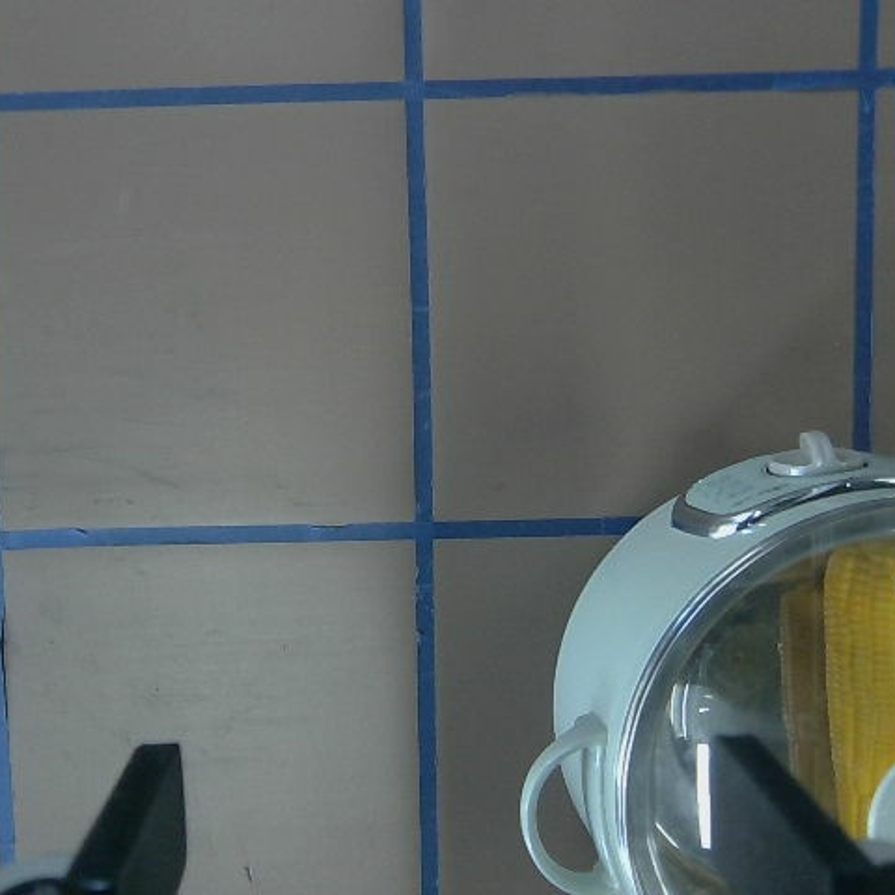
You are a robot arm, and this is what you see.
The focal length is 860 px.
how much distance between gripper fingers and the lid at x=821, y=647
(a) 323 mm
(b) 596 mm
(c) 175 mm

a

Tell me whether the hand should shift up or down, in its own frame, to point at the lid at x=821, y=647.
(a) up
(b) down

b

